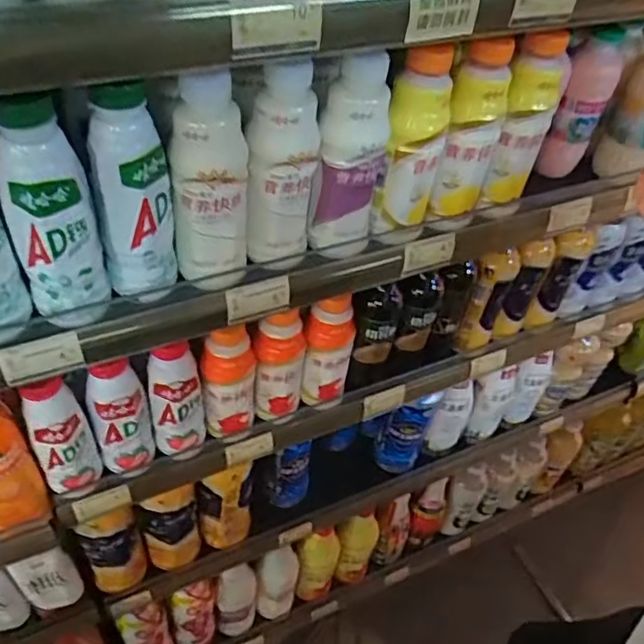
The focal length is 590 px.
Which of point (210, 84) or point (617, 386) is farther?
point (617, 386)

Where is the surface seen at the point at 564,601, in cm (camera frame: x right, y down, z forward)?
(58.8, 67.8, 144.2)

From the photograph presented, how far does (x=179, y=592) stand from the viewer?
994 millimetres

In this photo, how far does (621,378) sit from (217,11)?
1.228 metres

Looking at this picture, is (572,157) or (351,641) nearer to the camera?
(572,157)

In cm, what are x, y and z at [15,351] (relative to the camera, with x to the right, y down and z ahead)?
(-25.8, 2.5, 48.0)

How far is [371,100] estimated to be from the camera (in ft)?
1.669

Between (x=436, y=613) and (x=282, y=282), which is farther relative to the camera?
(x=436, y=613)

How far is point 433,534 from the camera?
1359mm

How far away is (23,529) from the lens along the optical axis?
0.681 meters

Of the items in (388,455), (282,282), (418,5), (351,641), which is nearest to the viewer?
(418,5)

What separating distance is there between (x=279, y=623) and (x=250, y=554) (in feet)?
1.203

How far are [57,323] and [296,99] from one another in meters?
0.277

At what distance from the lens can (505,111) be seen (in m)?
0.585

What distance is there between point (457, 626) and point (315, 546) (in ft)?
1.445

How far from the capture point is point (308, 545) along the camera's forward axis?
44.97 inches

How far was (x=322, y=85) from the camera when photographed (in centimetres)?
55.5

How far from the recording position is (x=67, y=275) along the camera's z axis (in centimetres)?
47.2

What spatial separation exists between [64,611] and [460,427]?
743 millimetres

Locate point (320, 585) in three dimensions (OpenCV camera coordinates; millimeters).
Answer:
(-3, 559, 1229)

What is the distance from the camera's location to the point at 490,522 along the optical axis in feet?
4.703

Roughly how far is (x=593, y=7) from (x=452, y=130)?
0.149 m

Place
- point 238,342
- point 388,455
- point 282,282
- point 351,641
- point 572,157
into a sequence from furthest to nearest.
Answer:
1. point 351,641
2. point 388,455
3. point 572,157
4. point 238,342
5. point 282,282
